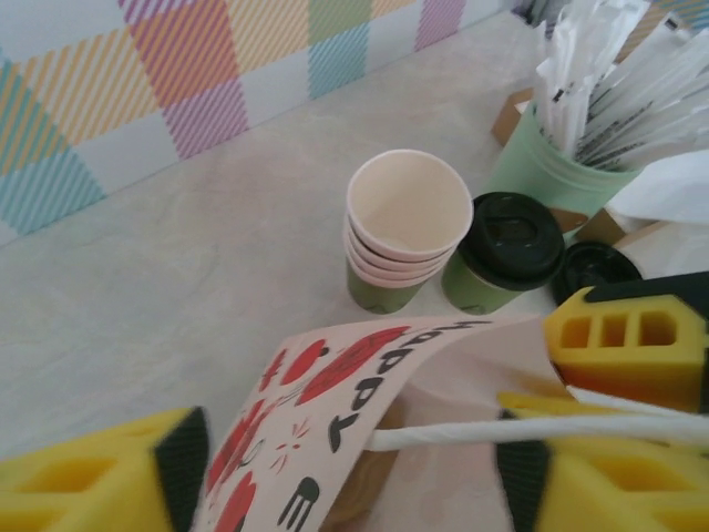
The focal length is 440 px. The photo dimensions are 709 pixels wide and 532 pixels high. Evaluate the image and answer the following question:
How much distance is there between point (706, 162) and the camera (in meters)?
0.491

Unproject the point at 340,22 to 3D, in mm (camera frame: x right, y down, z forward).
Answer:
(-8, -274, 483)

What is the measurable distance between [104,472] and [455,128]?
55.4cm

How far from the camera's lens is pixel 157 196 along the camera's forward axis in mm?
469

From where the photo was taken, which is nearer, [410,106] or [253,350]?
[253,350]

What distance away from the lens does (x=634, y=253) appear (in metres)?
0.487

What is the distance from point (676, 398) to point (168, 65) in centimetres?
43.5

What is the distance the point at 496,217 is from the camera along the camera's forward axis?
1.130 feet

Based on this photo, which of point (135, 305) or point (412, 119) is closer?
point (135, 305)

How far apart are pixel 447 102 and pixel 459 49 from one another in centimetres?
11.1

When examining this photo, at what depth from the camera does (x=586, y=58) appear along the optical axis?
0.995 feet

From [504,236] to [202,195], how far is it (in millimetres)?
317

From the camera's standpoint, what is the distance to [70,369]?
38.3 centimetres

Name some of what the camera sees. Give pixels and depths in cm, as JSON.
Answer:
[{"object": "table", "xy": [167, 288], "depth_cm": 42.4}, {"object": "pot", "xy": [554, 166], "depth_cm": 34.6}]

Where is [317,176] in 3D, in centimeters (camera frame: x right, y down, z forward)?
(-3.5, -10.4, 49.8)

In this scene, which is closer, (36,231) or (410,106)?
(36,231)

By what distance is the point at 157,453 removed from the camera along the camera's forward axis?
74 mm

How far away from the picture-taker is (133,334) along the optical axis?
0.402 meters
